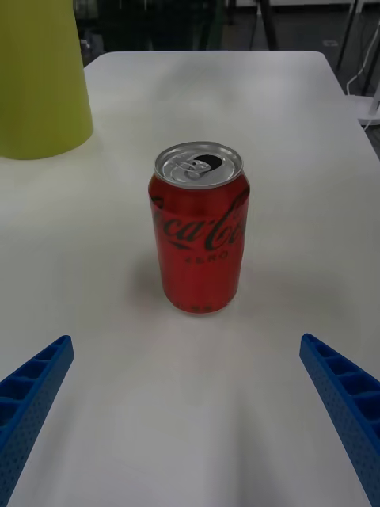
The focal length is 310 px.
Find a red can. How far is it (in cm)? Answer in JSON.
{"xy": [199, 230], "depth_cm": 18.5}
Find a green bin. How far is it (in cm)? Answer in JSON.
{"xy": [40, 87], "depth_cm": 39.9}
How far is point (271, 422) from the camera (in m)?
0.196
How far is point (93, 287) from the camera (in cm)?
28.0
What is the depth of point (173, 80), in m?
0.694
